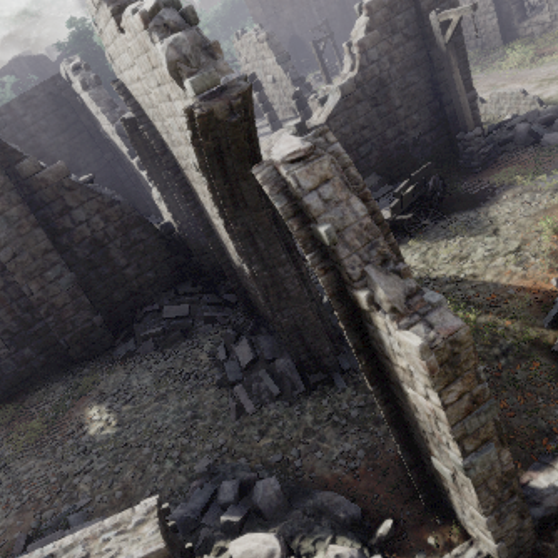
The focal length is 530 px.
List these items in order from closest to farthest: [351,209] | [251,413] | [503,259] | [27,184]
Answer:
[351,209], [251,413], [503,259], [27,184]

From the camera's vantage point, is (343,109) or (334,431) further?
(343,109)

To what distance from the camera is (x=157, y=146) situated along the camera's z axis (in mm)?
10879

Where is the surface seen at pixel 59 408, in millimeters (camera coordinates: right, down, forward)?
(-5369, 3160, 12710)

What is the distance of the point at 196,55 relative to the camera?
7.07 m

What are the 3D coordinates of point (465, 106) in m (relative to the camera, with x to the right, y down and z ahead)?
(5.50, -5.12, 16.34)

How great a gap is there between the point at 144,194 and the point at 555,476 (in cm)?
1869

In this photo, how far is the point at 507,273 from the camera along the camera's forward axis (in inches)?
445

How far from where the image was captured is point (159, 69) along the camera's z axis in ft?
26.1

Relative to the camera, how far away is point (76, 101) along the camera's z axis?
22.1 metres

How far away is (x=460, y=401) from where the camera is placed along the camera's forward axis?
224 inches

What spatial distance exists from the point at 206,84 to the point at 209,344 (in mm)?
7463

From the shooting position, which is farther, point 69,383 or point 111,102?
point 111,102

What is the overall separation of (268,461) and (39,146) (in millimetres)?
18376

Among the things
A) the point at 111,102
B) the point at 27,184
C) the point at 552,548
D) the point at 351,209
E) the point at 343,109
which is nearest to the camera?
the point at 351,209

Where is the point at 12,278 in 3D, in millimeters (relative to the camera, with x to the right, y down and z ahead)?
(-7126, -13, 13989)

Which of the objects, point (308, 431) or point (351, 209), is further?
point (308, 431)

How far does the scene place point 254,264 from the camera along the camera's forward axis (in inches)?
365

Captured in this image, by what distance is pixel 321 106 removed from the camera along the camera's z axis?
1695 cm

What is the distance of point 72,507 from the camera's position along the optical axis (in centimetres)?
947

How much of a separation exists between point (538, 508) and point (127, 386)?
903 cm

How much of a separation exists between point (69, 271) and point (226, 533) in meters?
9.10

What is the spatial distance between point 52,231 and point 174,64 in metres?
8.60
